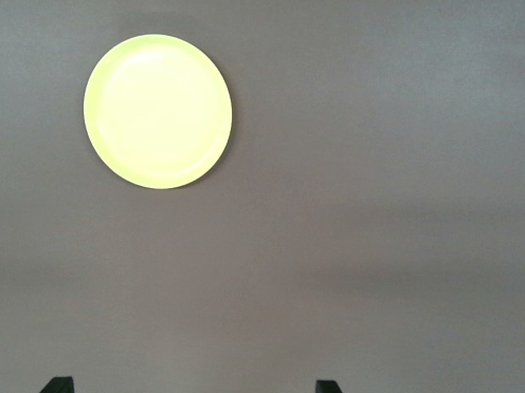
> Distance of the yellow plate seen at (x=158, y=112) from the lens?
About 52.3 centimeters from the camera.
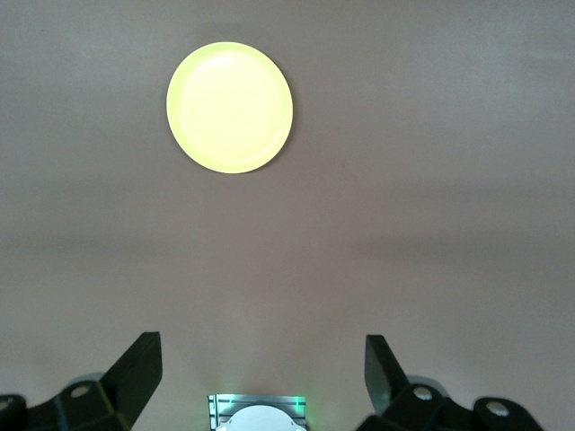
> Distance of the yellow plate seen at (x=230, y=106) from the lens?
About 52.1 centimeters from the camera.
